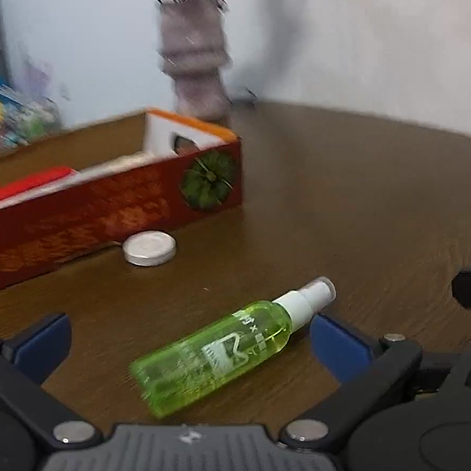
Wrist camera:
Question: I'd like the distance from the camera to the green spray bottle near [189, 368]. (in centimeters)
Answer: 17.9 cm.

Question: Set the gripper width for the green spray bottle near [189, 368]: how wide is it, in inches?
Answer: 1.2 in.

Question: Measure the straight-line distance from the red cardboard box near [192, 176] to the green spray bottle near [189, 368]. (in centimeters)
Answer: 20.5 cm.

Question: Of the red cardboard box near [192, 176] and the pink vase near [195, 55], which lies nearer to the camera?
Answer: The red cardboard box.

